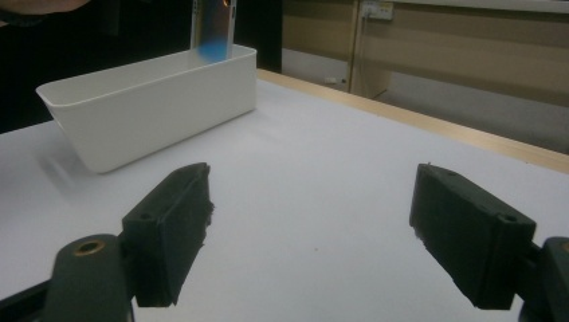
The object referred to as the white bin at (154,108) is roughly 0.259 metres long.
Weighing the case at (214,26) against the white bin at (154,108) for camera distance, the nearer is the white bin.
